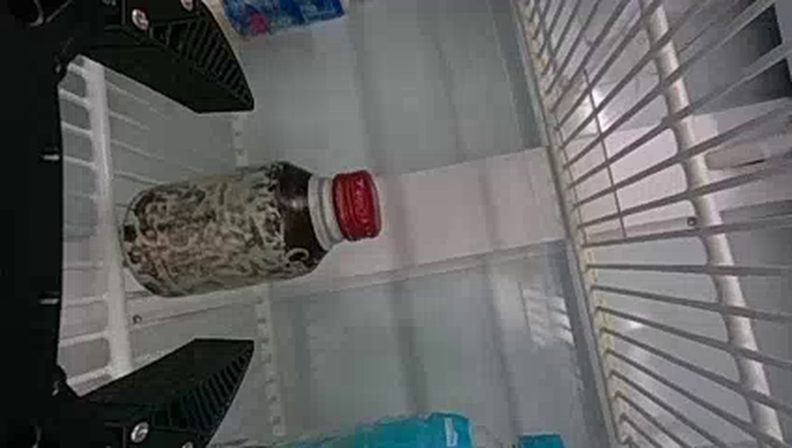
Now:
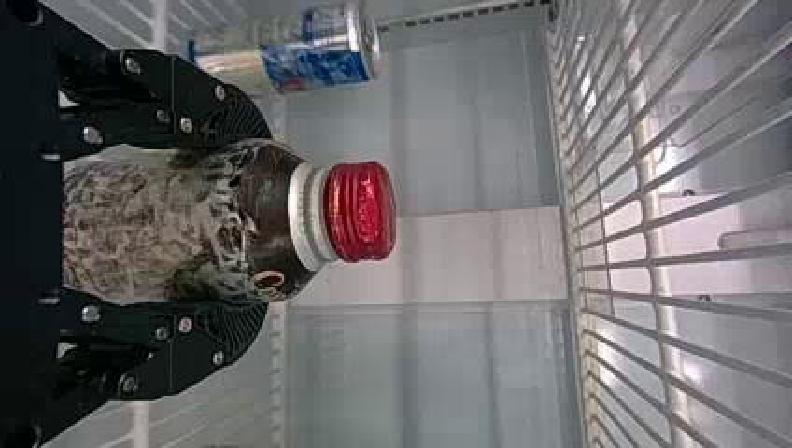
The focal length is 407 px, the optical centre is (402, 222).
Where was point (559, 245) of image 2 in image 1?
[550, 185]
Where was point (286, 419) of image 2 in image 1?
[285, 407]
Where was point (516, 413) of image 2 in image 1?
[525, 363]
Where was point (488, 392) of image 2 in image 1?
[494, 347]
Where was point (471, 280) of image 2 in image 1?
[465, 234]
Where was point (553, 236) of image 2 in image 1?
[544, 177]
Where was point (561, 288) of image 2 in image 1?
[557, 229]
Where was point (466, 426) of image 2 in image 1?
[476, 385]
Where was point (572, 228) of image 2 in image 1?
[562, 166]
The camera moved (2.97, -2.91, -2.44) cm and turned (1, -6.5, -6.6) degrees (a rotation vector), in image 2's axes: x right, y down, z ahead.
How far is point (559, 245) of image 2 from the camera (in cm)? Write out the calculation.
Same point in image 1: (550, 185)
Lens distortion: small
With the camera's turn undone = (550, 185) rotated by (-1, 6.5, 6.6) degrees = (608, 211)
Shift in x = 608 - 559 = 49 px
Pixels from centre = 608 - 402 = 206 px
Depth = (focal length * move right - pixels from centre * move ahead) / shift = (407 * 2.97 - 206 * (-2.44)) / 49 = (1208.79 - (-502.64)) / 49 = 1711.43 / 49 = 34.9 cm
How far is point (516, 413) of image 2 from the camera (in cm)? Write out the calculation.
Same point in image 1: (525, 363)
Lens distortion: small
With the camera's turn undone = (525, 363) rotated by (-1, 6.5, 6.6) degrees = (560, 393)
Shift in x = 560 - 516 = 44 px
Pixels from centre = 560 - 402 = 158 px
Depth = (focal length * move right - pixels from centre * move ahead) / shift = (407 * 2.97 - 158 * (-2.44)) / 44 = (1208.79 - (-385.52)) / 44 = 1594.31 / 44 = 36.2 cm
